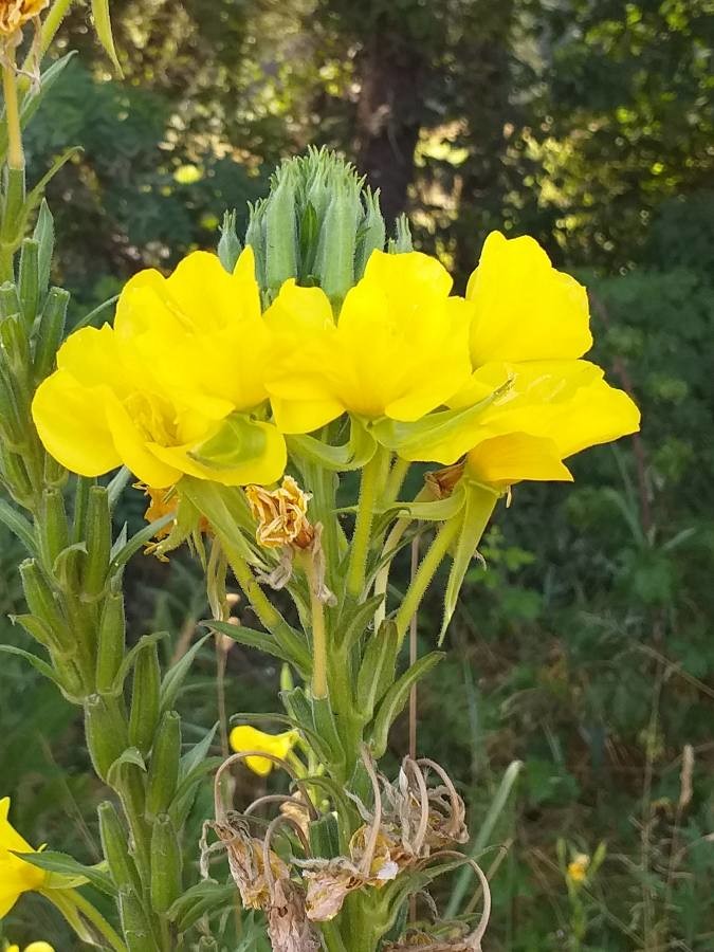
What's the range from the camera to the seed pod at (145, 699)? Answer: 354 millimetres
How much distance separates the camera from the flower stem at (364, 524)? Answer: 311 millimetres
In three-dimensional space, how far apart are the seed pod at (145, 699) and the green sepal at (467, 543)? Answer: 92 millimetres
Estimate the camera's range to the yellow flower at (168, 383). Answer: 288 millimetres
